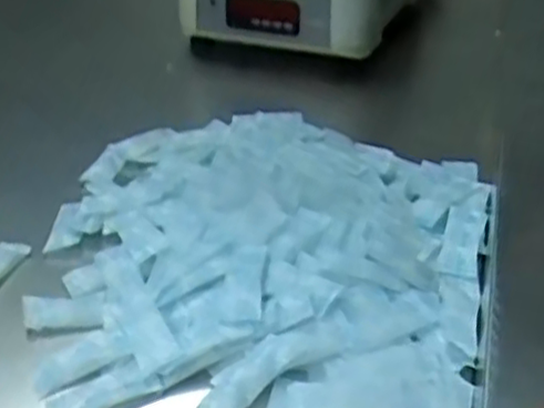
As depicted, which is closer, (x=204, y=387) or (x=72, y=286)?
(x=204, y=387)

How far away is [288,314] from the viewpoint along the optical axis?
484mm

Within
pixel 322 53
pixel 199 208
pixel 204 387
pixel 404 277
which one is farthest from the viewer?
pixel 322 53

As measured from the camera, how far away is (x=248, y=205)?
0.563 meters

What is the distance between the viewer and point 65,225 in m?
0.589

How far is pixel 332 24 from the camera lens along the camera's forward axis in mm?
776

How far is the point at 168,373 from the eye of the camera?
474mm

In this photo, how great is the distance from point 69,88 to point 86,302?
1.178 feet

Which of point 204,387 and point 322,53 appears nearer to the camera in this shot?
point 204,387

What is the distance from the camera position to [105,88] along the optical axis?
2.657 ft

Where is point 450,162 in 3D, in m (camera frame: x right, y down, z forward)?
(0.153, -0.036, 0.649)

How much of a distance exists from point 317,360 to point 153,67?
449 millimetres

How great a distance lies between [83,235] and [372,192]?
8.96 inches

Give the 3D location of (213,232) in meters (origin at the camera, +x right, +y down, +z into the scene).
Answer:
(-0.043, 0.021, 0.551)

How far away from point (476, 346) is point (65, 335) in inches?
10.59

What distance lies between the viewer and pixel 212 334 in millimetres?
487

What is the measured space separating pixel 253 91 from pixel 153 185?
31.4 cm

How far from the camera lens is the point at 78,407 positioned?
0.461m

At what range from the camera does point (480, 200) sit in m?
0.610

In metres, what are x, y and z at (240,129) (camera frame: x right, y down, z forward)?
(-0.028, -0.066, 0.670)

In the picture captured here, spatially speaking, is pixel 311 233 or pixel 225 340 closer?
pixel 225 340

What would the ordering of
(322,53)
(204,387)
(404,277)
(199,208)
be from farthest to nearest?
(322,53), (199,208), (404,277), (204,387)

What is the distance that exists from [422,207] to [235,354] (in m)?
0.210
